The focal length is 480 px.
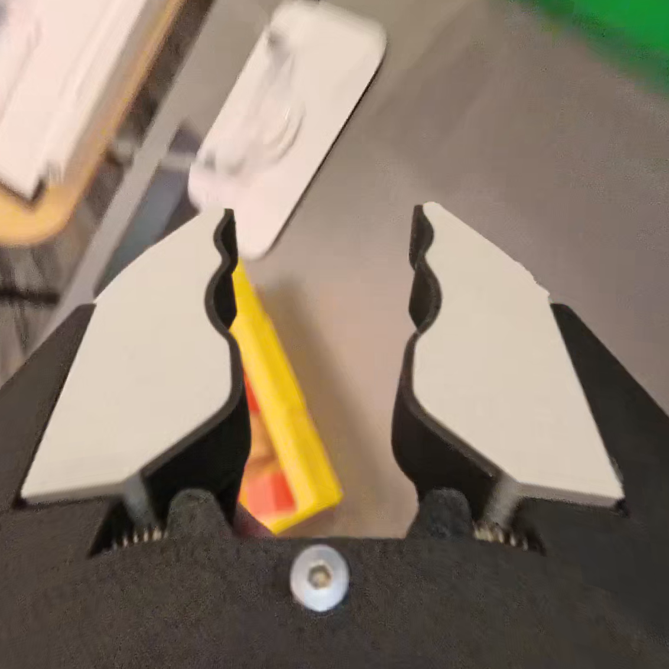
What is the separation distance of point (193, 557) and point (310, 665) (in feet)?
0.051

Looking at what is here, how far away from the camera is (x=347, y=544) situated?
5.7 cm

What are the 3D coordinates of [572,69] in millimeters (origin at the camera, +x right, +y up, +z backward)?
(145, 164, -266)

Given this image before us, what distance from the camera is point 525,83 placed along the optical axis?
11.14 inches

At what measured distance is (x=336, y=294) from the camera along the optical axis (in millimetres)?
367

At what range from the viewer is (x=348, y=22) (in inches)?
14.56

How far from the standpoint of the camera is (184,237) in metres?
0.107

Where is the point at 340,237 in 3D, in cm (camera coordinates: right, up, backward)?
(0.5, 8.1, -36.7)

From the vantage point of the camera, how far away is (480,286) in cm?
9.5

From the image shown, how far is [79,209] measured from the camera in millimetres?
2209

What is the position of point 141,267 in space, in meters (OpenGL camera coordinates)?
(-0.041, 0.016, -0.099)

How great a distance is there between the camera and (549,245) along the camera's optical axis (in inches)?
10.78

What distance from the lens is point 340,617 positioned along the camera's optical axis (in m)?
0.052
